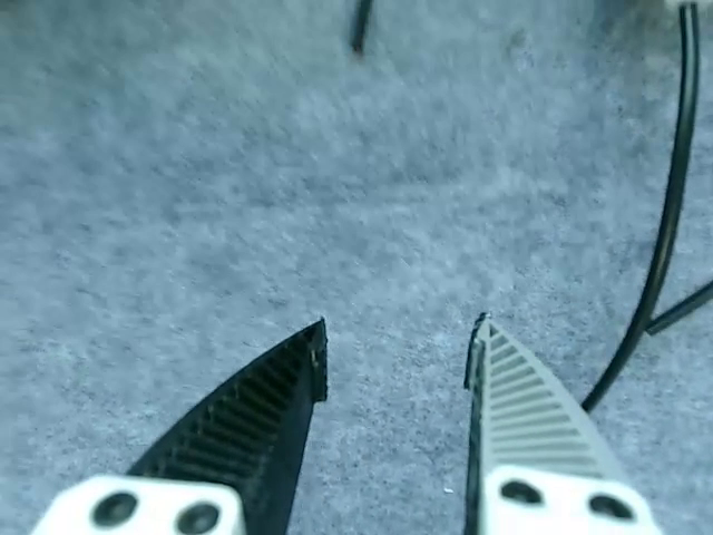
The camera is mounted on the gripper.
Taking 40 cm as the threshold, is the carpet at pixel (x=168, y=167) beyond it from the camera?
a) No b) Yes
a
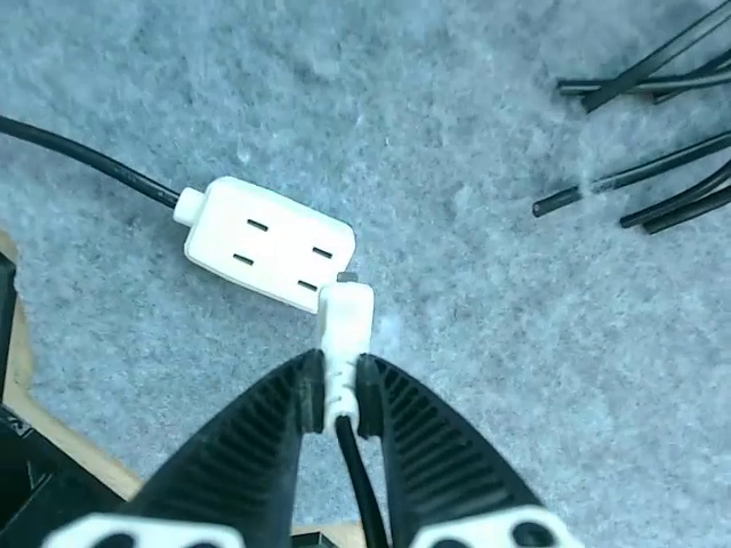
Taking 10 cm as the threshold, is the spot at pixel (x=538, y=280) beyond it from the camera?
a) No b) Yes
b
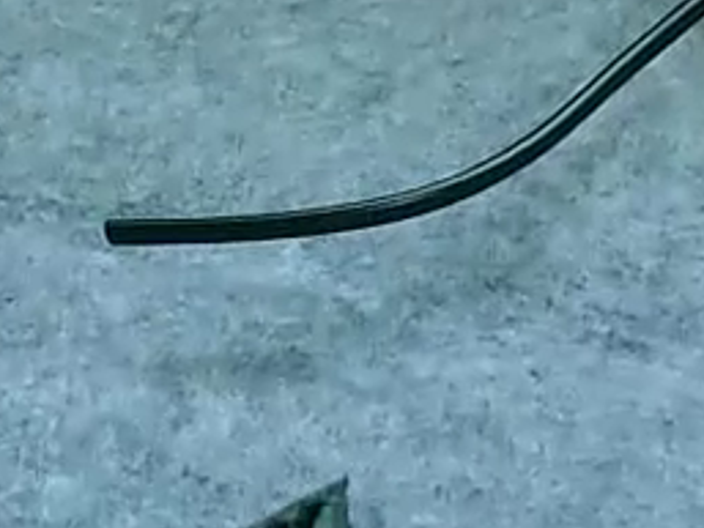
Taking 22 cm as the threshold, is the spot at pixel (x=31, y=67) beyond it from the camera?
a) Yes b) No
a
